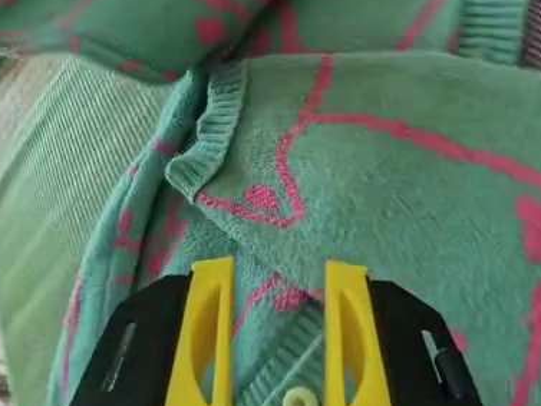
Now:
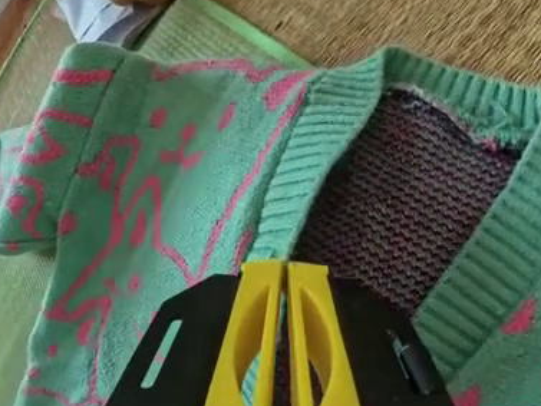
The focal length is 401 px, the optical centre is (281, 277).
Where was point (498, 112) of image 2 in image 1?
out of view
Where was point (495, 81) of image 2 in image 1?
out of view
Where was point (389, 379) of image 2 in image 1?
on the gripper
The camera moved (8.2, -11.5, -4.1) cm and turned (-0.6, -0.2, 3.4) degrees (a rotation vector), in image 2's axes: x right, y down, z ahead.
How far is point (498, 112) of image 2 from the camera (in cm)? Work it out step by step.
In image 1: out of view, so can't triangulate
Depth by eye ~ 15.4 cm
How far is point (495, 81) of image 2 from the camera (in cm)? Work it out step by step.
In image 1: out of view, so can't triangulate
Depth by eye ~ 15.6 cm
